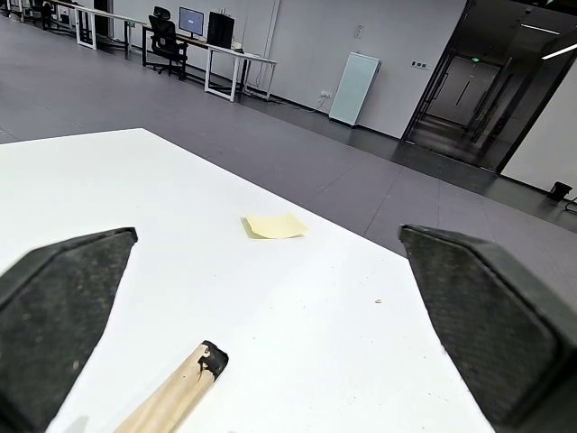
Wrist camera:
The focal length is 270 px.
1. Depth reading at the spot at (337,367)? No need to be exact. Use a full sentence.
Along the camera's viewing axis, the spot at (337,367) is 233 mm out.
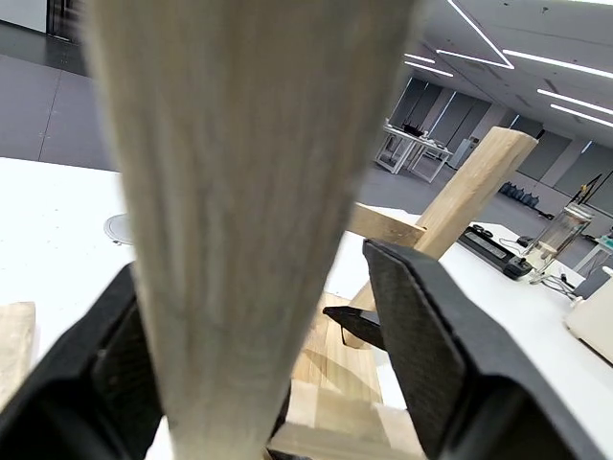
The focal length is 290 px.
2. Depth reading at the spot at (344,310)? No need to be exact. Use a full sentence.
Along the camera's viewing axis, the spot at (344,310) is 228 mm out.
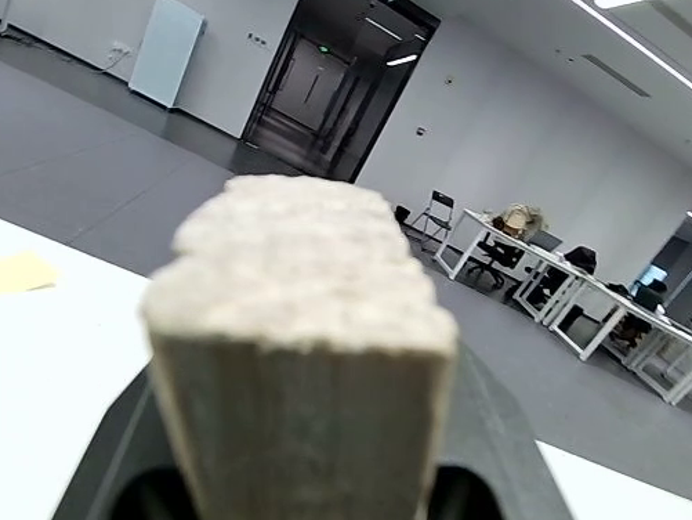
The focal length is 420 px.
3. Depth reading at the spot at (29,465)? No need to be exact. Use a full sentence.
Along the camera's viewing axis, the spot at (29,465) is 244 mm out.
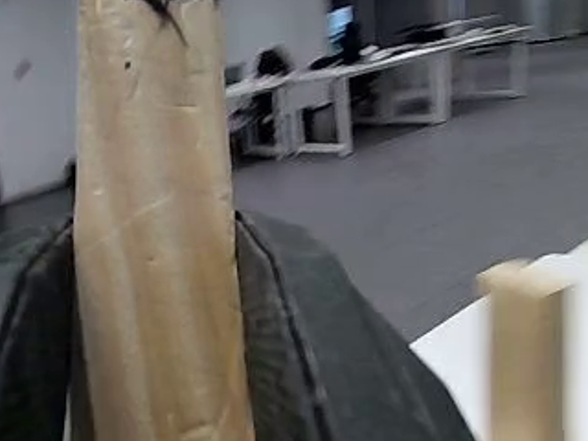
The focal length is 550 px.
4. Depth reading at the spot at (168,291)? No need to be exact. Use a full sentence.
Along the camera's viewing axis, the spot at (168,291) is 86 mm out.
